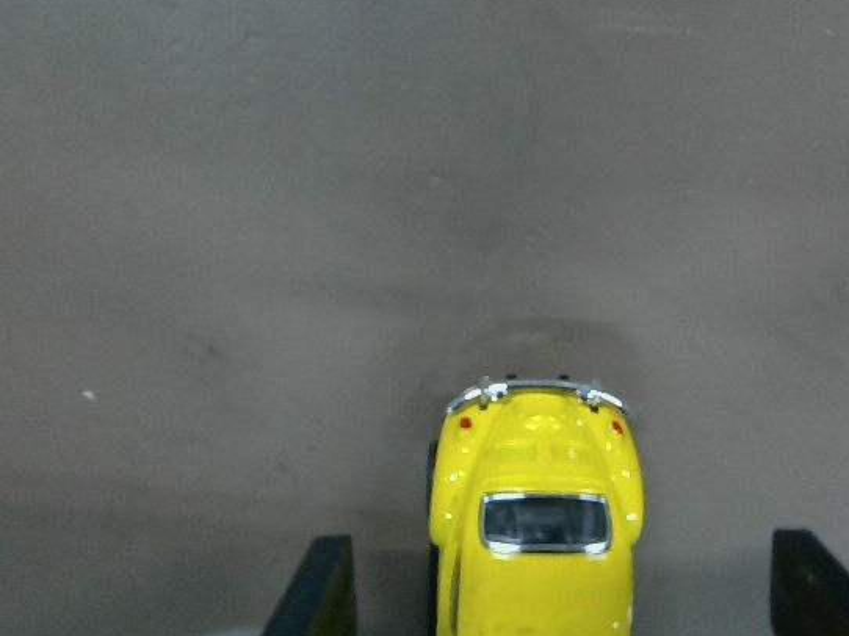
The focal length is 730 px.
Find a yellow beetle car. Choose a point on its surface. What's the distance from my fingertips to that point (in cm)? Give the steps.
Where the fingertips would meet: pixel (557, 552), depth ≈ 16.0 cm
Yellow beetle car: pixel (534, 466), depth ≈ 14.5 cm
Forward = object depth - fingertip depth = 14.5 - 16.0 = -1.5 cm
Right of the fingertips ≈ -0.6 cm
Down from the fingertips ≈ -2.2 cm
Distance = sqrt(forward^2 + right^2 + down^2) = sqrt((-1.5)^2 + (-0.6)^2 + (-2.2)^2) = 2.7 cm
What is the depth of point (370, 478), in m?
0.175
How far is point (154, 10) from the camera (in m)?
0.157
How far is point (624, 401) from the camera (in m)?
0.176
